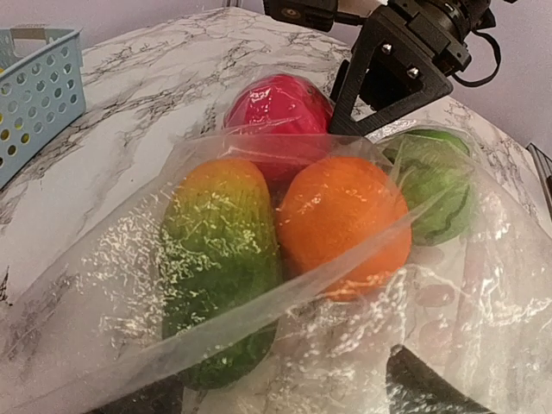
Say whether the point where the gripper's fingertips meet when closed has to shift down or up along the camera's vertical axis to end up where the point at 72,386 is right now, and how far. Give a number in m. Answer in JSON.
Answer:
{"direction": "down", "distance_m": 0.036}

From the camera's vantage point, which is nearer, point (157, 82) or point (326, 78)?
point (157, 82)

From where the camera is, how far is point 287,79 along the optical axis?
0.576ft

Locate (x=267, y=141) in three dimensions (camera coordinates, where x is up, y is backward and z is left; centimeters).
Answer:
(4.0, -16.2, 0.8)

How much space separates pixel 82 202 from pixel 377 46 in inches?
8.51

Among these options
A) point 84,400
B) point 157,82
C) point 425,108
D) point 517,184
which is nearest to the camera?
point 84,400

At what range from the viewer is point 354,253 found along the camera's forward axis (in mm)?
131

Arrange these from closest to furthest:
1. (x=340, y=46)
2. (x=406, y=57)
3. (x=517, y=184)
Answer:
(x=406, y=57), (x=517, y=184), (x=340, y=46)

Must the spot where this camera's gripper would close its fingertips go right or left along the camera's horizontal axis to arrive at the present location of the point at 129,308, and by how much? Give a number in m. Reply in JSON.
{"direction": "left", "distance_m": 0.084}

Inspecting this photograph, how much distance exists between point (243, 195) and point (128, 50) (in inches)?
13.90

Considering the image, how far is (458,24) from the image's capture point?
0.15m

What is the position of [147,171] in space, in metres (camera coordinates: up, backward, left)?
(0.031, -0.200, 0.099)

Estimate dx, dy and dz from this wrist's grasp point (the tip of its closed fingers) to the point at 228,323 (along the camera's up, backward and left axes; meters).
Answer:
(0.007, -0.021, 0.023)

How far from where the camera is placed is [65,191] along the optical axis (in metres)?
0.17

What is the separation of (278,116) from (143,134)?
13.0cm

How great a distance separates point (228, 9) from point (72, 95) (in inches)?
18.09

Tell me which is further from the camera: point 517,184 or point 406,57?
point 517,184

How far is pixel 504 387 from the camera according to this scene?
0.452 ft

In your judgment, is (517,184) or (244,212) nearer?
(244,212)

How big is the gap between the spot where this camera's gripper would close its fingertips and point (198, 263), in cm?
5.5

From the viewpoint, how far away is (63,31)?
171 mm

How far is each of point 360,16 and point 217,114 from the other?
0.15 metres

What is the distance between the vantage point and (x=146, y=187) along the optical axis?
0.623ft

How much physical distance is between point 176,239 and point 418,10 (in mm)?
188

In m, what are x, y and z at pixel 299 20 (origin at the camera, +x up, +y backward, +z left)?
(0.147, -0.190, -0.014)

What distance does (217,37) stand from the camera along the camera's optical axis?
0.39 metres

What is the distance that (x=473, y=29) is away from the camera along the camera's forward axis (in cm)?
16.3
